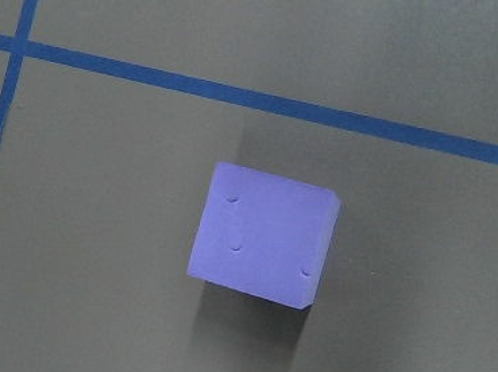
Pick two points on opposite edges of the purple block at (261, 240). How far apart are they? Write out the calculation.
Real size ≈ 5.9 cm
Edge pixels: (247, 293), (279, 177)
Size in the image = √((279 − 247)² + (293 − 177)²) = 120 px
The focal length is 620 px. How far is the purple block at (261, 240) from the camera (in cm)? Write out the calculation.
Distance from the camera = focal length × real size ÷ size in the image = 620 × 5.9 ÷ 120 = 30.5 cm
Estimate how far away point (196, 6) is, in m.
0.379
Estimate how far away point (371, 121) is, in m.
0.355
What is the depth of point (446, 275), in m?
0.346
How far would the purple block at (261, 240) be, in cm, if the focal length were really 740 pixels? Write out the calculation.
Distance from the camera = focal length × real size ÷ size in the image = 740 × 5.9 ÷ 120 = 36.4 cm
